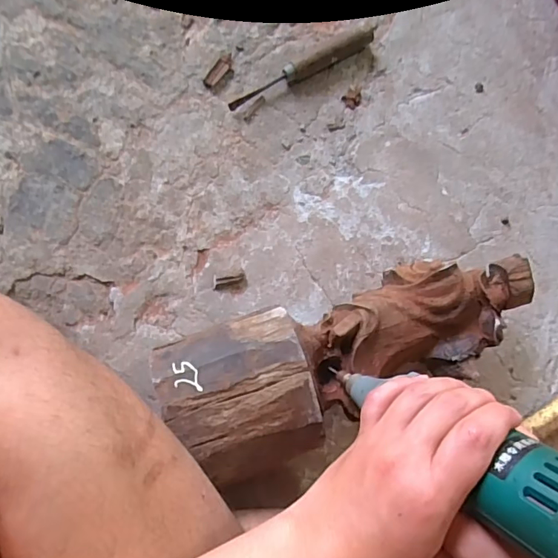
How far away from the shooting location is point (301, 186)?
1.631 feet

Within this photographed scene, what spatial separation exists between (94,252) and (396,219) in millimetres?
307

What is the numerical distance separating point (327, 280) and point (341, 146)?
0.476 ft

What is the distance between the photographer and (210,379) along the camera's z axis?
354 millimetres

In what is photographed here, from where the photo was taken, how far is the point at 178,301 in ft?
1.536

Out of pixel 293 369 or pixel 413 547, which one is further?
pixel 293 369

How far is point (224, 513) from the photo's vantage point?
1.092ft

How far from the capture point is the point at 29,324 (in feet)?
0.846

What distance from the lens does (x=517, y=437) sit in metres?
0.250

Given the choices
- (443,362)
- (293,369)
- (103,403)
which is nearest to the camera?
(103,403)

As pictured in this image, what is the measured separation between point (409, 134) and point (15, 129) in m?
0.400

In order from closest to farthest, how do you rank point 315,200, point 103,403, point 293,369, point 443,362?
point 103,403 → point 293,369 → point 443,362 → point 315,200

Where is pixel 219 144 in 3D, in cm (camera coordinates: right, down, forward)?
(-6.1, -13.8, 48.8)

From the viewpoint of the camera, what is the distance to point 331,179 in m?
0.501

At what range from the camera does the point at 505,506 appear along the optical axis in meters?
0.228

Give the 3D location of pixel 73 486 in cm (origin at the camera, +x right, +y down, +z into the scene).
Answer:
(-9.9, 10.0, 22.9)

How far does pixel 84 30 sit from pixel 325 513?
491mm

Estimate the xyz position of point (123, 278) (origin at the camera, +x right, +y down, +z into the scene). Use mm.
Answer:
(-152, 0, 464)

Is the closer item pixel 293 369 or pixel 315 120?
pixel 293 369

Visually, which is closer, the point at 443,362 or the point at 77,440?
the point at 77,440

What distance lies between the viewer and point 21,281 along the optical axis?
45.2 cm

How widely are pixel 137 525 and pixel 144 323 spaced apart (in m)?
0.231

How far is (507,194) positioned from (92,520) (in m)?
0.488
